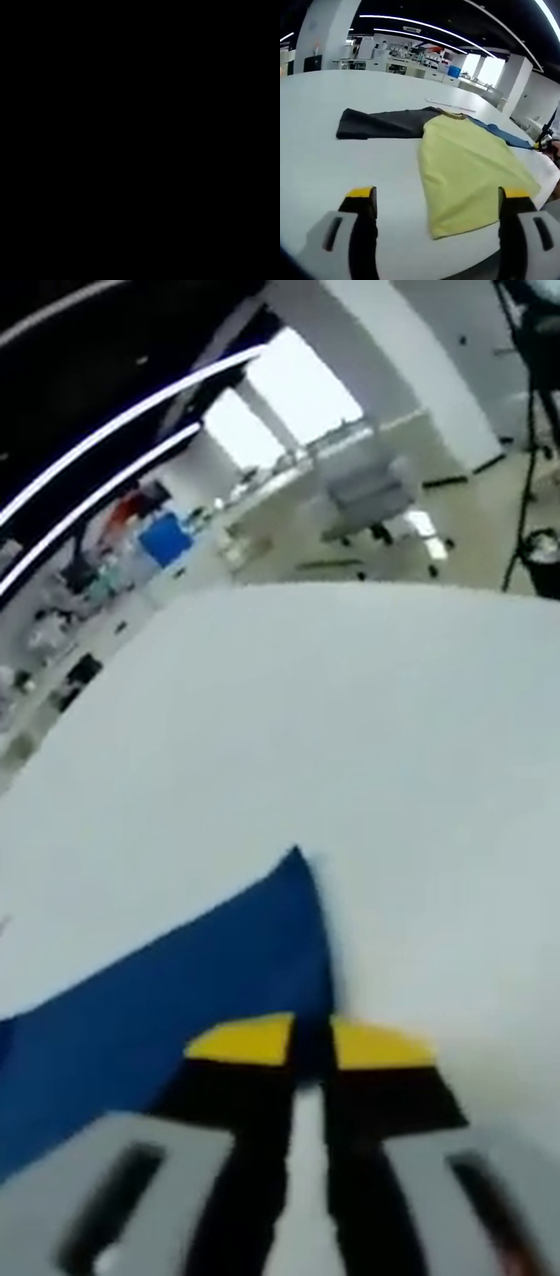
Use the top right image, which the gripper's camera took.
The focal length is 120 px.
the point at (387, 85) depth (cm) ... 63.3
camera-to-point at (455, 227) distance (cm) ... 14.9
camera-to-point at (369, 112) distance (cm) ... 35.8
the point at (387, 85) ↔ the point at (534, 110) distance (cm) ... 506.8
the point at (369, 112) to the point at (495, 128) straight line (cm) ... 52.1
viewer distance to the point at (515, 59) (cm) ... 266.0
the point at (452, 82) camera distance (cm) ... 236.2
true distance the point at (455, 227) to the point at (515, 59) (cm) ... 505.7
